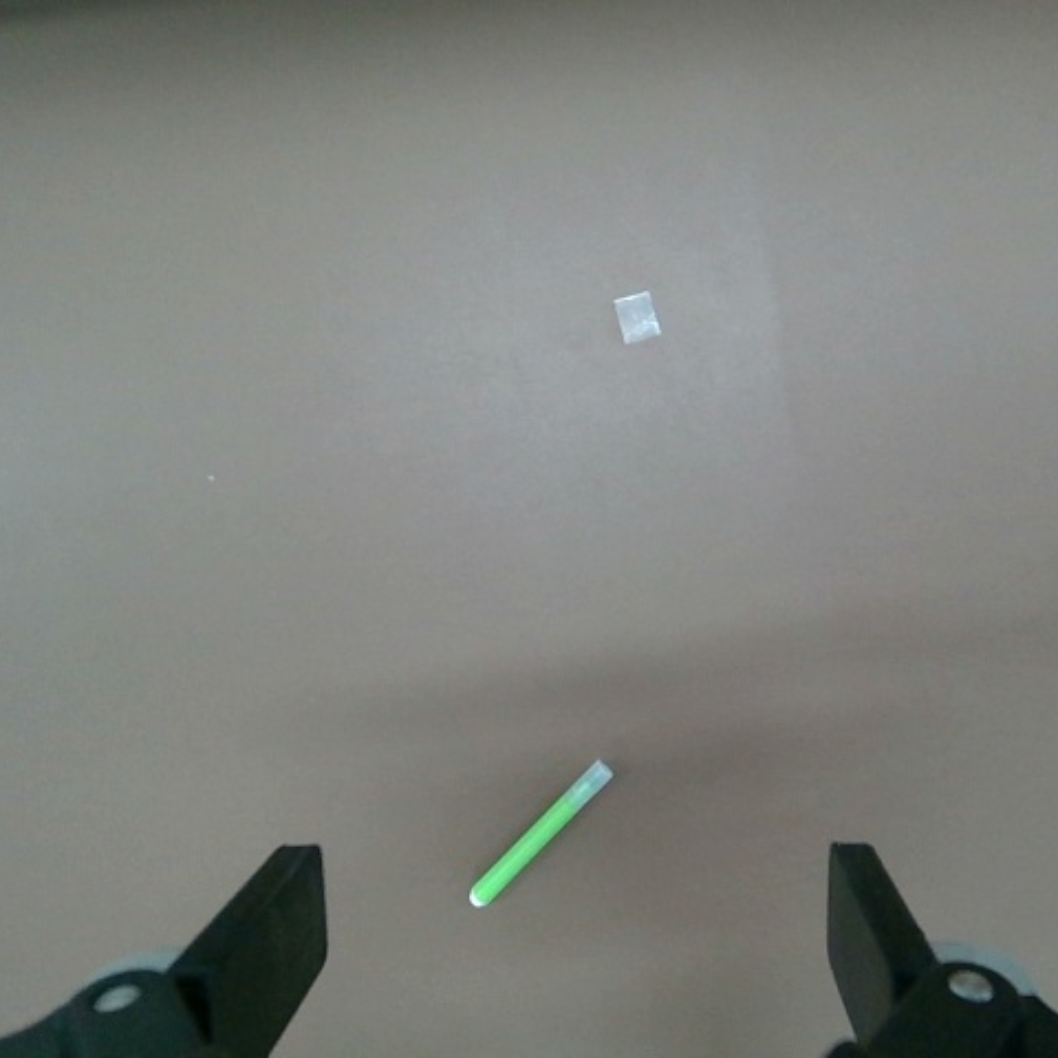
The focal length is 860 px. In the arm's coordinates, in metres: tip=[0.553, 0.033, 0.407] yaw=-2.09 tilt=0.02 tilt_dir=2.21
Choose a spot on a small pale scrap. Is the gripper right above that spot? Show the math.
Small pale scrap: at (638, 320)
Where the gripper would land: (622, 568)
Offset right in the picture ≈ 0.014 m
Offset up in the picture ≈ 0.163 m
Picture right, in the arm's axes = (cos(yaw), sin(yaw)) = (cos(-2.09), sin(-2.09)) = (-0.496, -0.868)
Picture up, in the arm's axes = (-sin(yaw), cos(yaw)) = (0.868, -0.496)
Move = offset right × picture right + offset up × picture up = 0.014 × (-0.496, -0.868) + 0.163 × (0.868, -0.496) = (0.135, -0.093) m
New position = tip + move = (0.553, 0.033) + (0.135, -0.093) = (0.688, -0.060) m
Distance to move = √(0.135² + (-0.093)²) = 0.164 m
Lined up (within 0.02 m)? 0.164 ≥ 0.02, so no
